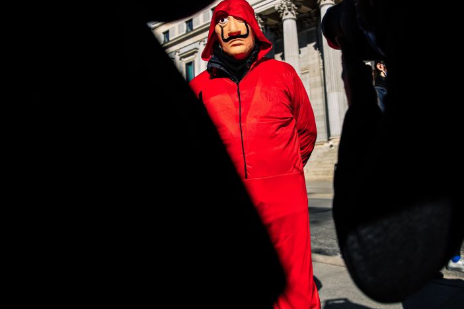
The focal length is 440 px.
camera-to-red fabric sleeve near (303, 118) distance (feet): 7.4
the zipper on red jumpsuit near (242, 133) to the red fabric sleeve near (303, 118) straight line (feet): 1.4
